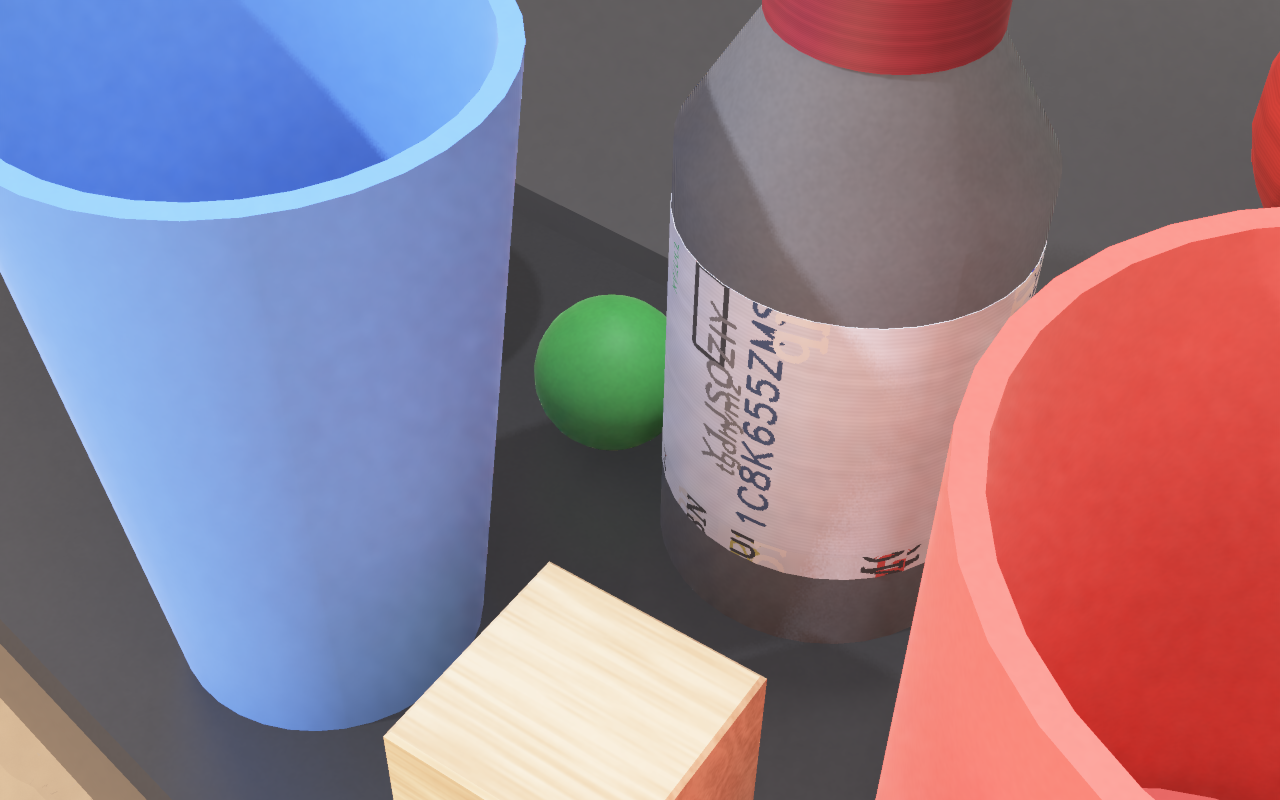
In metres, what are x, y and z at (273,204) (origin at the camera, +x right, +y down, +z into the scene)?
(-0.036, -0.019, 0.158)

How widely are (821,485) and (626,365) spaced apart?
4.7 cm

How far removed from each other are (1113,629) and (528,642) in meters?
0.072

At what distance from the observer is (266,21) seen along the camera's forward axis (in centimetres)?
20.9

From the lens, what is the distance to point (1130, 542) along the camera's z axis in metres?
0.184

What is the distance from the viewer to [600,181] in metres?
0.316

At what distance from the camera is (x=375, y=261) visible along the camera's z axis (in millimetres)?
168

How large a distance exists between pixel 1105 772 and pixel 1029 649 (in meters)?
0.011

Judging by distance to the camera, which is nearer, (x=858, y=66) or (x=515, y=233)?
(x=858, y=66)

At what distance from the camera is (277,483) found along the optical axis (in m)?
0.187

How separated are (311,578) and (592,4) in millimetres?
200

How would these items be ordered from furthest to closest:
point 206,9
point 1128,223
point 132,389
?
point 1128,223, point 206,9, point 132,389

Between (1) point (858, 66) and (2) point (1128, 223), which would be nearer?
(1) point (858, 66)

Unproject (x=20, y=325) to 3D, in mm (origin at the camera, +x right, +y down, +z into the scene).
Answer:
(-112, -14, 293)

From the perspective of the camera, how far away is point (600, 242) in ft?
1.012

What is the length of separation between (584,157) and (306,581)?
0.142 metres

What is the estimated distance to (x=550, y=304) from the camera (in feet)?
0.982

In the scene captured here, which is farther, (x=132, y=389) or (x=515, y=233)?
(x=515, y=233)

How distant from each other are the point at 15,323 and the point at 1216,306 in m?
0.217

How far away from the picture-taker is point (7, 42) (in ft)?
0.616

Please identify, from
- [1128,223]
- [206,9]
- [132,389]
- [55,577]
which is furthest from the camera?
[1128,223]

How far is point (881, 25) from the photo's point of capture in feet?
0.598

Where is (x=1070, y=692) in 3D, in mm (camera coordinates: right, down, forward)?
(54, 37, 203)
